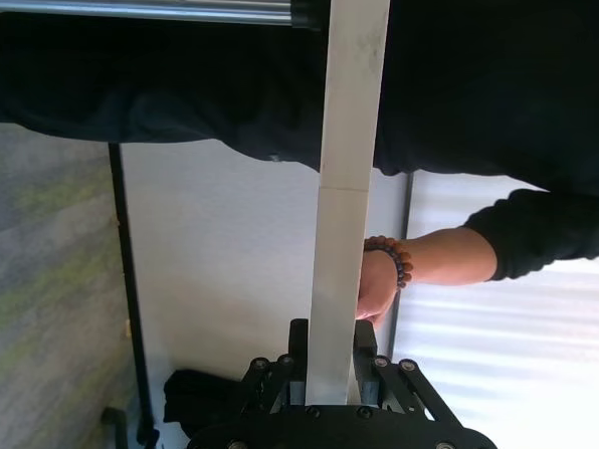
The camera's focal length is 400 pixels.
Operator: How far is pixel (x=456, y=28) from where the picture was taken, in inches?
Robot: 20.7 in.
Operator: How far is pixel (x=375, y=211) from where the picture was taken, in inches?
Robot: 50.5 in.
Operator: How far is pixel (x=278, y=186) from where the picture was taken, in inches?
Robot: 51.4 in.
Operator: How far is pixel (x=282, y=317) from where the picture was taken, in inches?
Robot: 57.3 in.
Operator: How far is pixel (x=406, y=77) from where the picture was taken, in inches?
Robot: 22.1 in.
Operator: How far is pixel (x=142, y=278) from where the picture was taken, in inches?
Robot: 58.9 in.
